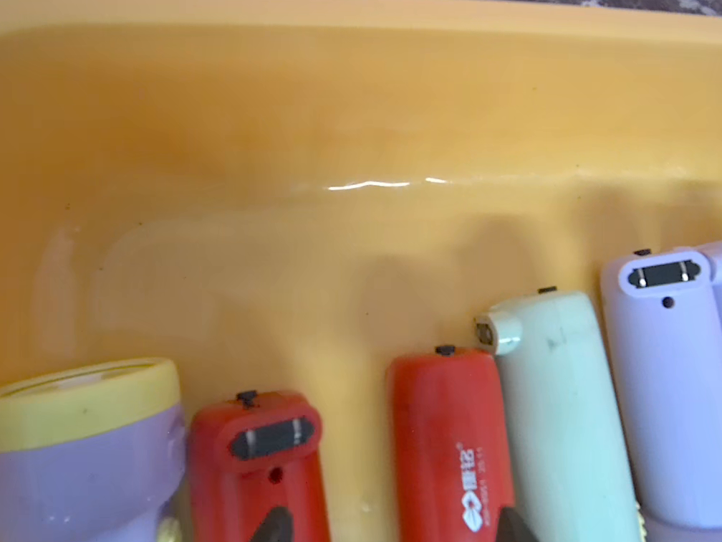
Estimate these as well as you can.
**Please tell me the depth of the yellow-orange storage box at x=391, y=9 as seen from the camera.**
Approx. 10.5 cm

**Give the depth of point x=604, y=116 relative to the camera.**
Approx. 15.3 cm

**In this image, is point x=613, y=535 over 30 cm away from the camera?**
No

